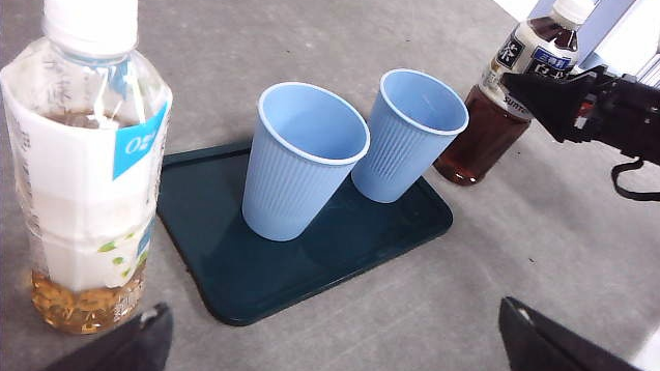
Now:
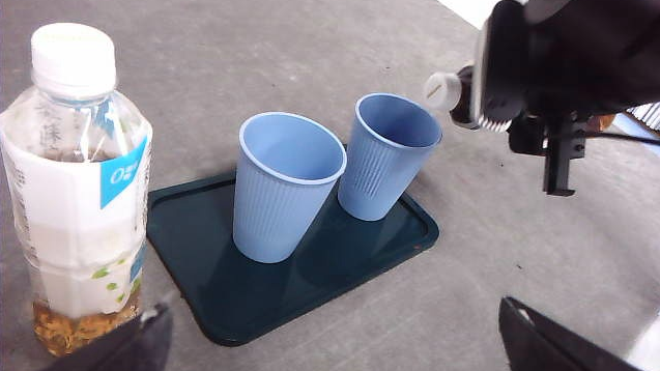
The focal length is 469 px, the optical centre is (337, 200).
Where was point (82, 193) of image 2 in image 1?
[93, 162]
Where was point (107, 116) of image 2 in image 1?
[125, 78]
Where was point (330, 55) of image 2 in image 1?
[348, 23]
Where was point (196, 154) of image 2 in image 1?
[206, 120]
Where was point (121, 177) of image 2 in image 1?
[137, 147]
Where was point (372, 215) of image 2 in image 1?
[387, 197]
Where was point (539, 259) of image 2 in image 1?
[551, 253]
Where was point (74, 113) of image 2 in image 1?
[88, 72]
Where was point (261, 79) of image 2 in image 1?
[276, 44]
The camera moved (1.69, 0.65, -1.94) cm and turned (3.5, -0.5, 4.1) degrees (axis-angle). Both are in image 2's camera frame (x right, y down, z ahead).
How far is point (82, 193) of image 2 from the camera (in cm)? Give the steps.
In image 1: (93, 162)
Lens distortion: small
Corrected for the turn = (93, 162) rotated by (-3.5, 0.5, -4.1) degrees = (98, 208)
Parallax in x = 98 − 82 = 16 px
Pixels from centre = 98 − 337 = -239 px
Depth = (focal length × move right − pixels from centre × move ahead) / parallax = (469 × 1.69 − (-239) × (-1.94)) / 16 = (792.61 − 463.66) / 16 = 328.95 / 16 = 20.6 cm
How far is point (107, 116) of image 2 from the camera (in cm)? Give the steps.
In image 1: (125, 78)
Lens distortion: small
Corrected for the turn = (125, 78) rotated by (-3.5, 0.5, -4.1) degrees = (126, 124)
Parallax in x = 126 − 107 = 19 px
Pixels from centre = 126 − 337 = -211 px
Depth = (focal length × move right − pixels from centre × move ahead) / parallax = (469 × 1.69 − (-211) × (-1.94)) / 19 = (792.61 − 409.34) / 19 = 383.27 / 19 = 20.2 cm
